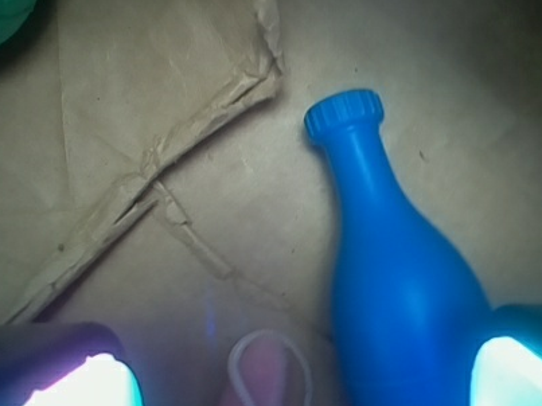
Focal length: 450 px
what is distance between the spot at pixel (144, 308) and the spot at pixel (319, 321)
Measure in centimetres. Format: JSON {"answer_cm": 3.9}
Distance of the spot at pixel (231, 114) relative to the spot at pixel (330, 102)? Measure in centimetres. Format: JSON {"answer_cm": 2.3}
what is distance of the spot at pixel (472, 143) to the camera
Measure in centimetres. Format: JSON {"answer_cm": 9.9}
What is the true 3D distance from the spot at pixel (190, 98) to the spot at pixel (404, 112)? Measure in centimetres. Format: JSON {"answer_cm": 4.9}
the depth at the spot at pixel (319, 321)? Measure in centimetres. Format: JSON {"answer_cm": 9.9}
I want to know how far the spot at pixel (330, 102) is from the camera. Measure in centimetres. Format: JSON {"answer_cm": 9.0}
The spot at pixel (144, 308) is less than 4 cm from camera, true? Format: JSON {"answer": false}
